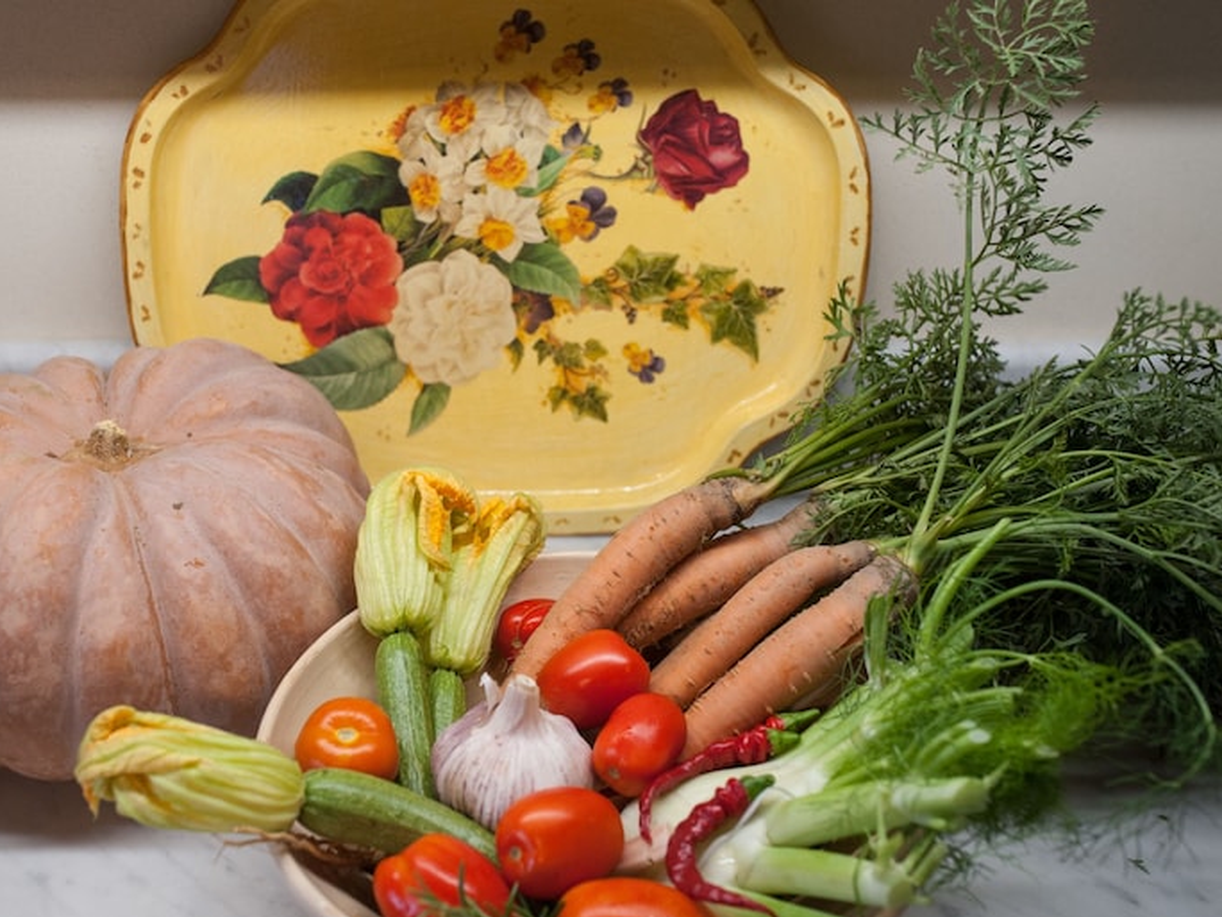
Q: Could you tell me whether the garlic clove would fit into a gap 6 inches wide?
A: yep
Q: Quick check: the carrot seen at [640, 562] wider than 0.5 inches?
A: yep
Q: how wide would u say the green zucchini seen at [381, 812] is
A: 1.1 inches or so.
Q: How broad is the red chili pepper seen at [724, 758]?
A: About 0.5 inches across.
